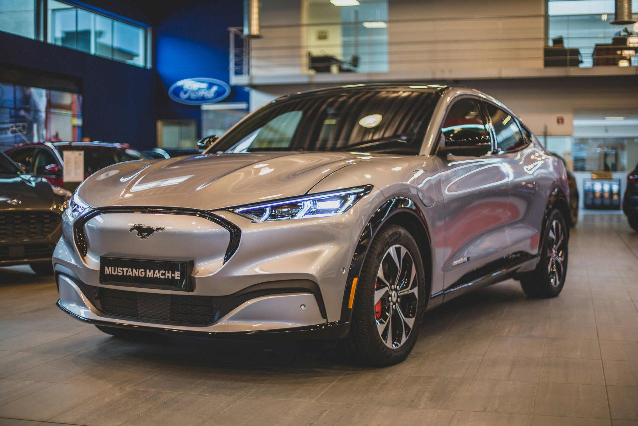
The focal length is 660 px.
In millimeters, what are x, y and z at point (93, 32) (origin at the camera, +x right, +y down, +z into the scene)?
(-8390, -6714, 24609)

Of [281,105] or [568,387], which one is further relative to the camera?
[281,105]

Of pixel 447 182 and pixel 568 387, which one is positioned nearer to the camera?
pixel 568 387

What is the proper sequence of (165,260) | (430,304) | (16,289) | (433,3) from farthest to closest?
(433,3), (16,289), (430,304), (165,260)

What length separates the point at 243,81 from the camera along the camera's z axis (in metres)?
20.5

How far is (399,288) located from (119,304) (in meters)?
1.40

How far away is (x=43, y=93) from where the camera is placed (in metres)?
22.3

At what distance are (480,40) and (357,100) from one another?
16640mm

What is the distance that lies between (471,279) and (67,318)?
2.84 m

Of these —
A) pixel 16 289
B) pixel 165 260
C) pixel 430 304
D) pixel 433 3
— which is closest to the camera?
pixel 165 260

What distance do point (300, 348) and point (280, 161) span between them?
115 centimetres

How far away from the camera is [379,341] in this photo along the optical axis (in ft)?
10.8

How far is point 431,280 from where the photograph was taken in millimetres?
3715

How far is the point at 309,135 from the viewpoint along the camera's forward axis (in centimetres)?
425

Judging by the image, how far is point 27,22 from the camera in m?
21.6

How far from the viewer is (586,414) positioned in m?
2.77

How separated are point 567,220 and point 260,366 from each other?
3.56 metres

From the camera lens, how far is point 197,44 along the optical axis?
27.4 meters

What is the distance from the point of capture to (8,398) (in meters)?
3.00

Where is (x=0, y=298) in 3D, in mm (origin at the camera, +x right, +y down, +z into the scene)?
(-2727, 729, 5648)

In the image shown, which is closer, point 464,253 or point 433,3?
point 464,253

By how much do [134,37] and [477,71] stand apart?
15.0 metres

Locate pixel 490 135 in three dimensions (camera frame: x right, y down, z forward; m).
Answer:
(1.22, -0.55, 4.70)
